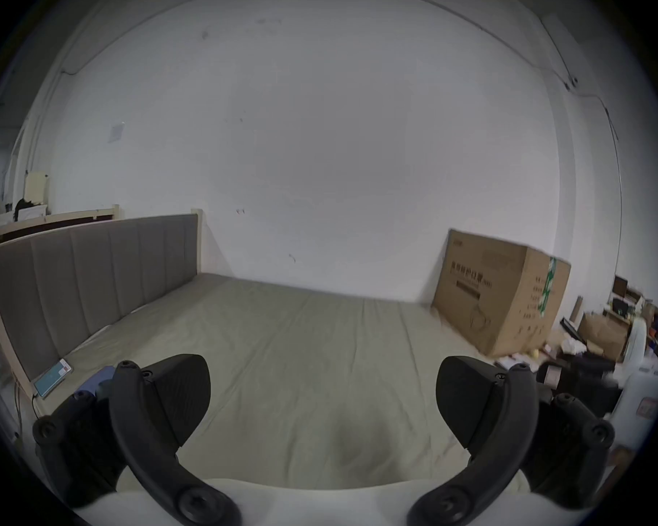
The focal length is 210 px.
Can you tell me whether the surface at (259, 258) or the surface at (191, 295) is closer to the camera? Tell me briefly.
Going with the surface at (191, 295).

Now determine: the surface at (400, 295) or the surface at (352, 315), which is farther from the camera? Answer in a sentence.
The surface at (400, 295) sits farther back.

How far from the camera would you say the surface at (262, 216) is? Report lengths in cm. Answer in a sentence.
It's about 108.6 cm away.

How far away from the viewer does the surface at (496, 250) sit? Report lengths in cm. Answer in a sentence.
The depth is 73.4 cm.

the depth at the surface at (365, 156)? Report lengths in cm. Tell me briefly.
Somewhere near 102.7 cm.

